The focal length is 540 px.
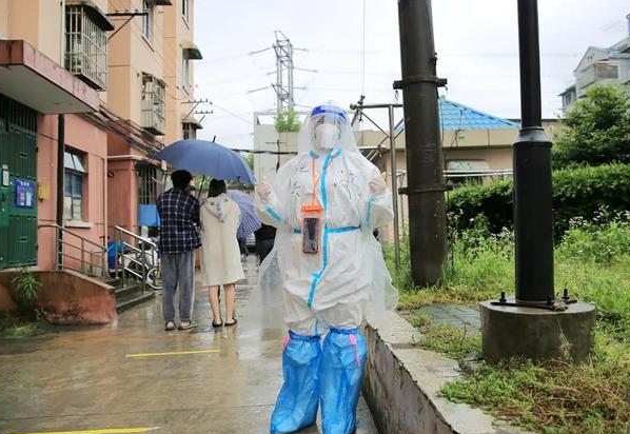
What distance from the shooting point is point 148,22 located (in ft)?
52.4

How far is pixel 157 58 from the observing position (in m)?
16.7

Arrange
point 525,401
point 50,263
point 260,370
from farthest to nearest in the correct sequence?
point 50,263 → point 260,370 → point 525,401

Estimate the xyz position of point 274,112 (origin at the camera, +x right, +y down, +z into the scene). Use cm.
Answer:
(-305, -786, 4067)

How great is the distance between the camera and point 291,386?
3.00m

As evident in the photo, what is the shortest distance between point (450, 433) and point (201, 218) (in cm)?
485

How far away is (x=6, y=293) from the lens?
21.2 feet

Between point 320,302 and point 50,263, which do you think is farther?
point 50,263

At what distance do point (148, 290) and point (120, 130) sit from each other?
4890mm

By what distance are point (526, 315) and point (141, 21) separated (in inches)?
606

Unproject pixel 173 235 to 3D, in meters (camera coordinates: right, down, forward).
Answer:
(-1.58, 0.21, 6.02)

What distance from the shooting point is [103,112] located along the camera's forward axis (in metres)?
11.1

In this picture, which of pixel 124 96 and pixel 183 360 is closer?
pixel 183 360

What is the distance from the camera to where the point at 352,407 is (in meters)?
2.93

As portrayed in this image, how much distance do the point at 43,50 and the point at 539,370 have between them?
8704mm

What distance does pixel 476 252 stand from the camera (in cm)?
721

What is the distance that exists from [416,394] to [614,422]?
0.72m

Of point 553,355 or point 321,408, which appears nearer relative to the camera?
point 553,355

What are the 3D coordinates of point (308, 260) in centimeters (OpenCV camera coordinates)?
(-4, 24, 298)

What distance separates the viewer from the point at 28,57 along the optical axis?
20.7ft

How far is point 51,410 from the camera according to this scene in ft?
11.5

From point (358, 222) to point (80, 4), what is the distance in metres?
8.80

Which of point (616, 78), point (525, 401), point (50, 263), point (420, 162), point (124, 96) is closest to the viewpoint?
point (525, 401)
